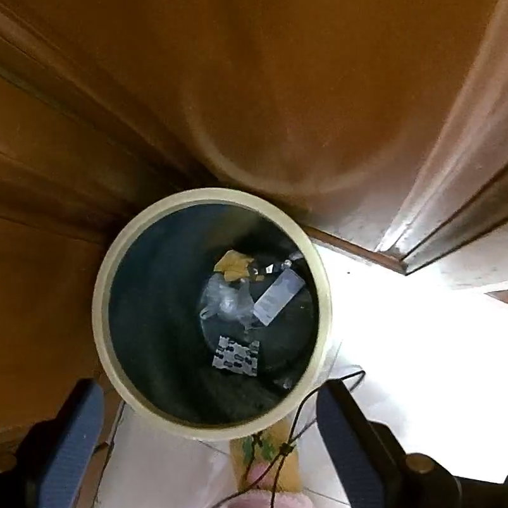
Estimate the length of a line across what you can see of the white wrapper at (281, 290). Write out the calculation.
True size ≈ 8.1 cm
Opposite edges: (257, 317), (297, 274)
Size in pixels = sqrt((297 - 257)^2 + (317 - 274)^2) = 59 px
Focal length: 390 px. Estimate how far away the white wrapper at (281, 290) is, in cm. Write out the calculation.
Distance = focal length * true size / size in pixels = 390 * 8.1 / 59 = 53.5 cm
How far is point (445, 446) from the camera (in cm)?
46.2
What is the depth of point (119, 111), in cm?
25.4
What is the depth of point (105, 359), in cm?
37.6
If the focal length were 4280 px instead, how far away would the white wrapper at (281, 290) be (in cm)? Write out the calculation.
Distance = focal length * true size / size in pixels = 4280 * 8.1 / 59 = 587.6 cm
